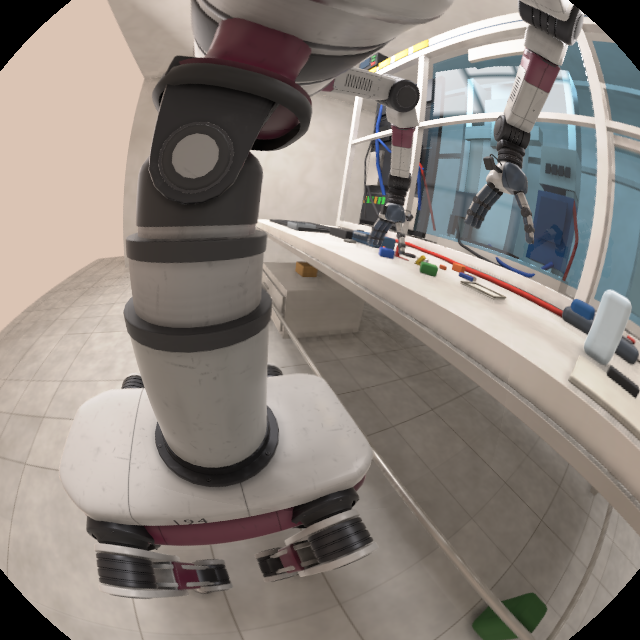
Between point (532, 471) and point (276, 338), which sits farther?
point (276, 338)

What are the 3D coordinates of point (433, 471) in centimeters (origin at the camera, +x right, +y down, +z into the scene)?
(49.1, 65.6, 83.6)

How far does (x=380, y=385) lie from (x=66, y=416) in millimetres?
1751

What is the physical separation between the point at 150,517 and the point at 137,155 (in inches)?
158.26

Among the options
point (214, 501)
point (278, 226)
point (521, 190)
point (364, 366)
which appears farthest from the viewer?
point (364, 366)

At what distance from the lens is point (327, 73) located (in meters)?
0.178

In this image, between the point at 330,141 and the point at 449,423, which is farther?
the point at 330,141

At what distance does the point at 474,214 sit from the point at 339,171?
150.78 inches

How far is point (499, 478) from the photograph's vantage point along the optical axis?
0.756 m

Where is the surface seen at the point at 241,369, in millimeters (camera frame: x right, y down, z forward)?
(-73, 46, 216)

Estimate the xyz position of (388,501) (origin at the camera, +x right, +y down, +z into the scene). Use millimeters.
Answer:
(256, 677, 711)

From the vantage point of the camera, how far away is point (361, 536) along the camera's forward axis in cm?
24.5

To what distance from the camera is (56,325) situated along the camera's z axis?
1224mm

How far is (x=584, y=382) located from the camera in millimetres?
173

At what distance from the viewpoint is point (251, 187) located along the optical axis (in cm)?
17.7

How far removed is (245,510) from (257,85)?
0.416 m

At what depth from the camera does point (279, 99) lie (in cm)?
11.4

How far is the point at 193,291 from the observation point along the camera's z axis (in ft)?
0.550

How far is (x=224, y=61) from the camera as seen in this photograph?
84 mm

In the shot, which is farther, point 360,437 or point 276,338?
point 276,338

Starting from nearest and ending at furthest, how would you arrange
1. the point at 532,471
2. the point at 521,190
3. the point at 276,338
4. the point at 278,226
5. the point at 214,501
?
the point at 214,501 < the point at 521,190 < the point at 532,471 < the point at 278,226 < the point at 276,338

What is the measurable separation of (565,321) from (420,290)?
2.044 feet

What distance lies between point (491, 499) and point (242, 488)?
3.571 feet
